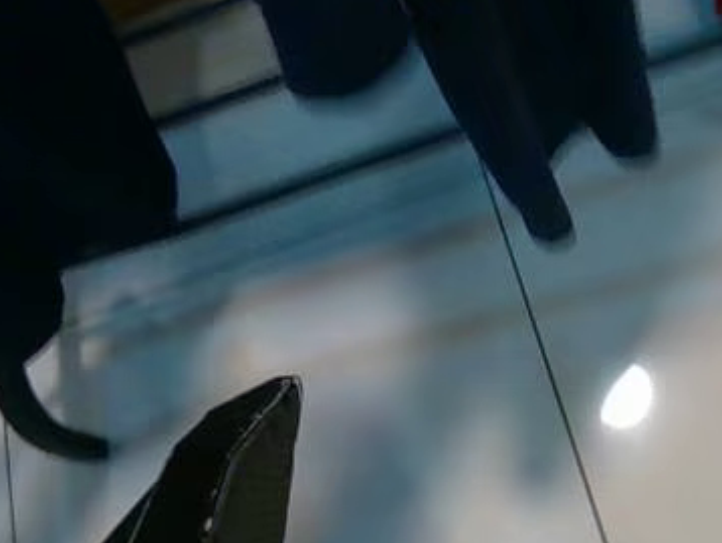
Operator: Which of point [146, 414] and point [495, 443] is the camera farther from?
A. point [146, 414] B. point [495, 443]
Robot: A.
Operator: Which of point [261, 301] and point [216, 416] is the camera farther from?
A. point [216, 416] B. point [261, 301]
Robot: B.
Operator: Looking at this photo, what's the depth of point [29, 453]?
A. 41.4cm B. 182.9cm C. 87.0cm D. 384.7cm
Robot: C.
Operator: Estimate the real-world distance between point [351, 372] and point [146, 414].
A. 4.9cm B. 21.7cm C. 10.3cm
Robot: B.
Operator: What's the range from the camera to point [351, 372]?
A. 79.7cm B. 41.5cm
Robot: A.
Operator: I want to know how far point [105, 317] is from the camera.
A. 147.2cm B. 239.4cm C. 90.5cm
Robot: C.
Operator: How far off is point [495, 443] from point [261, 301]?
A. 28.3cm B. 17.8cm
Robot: A.
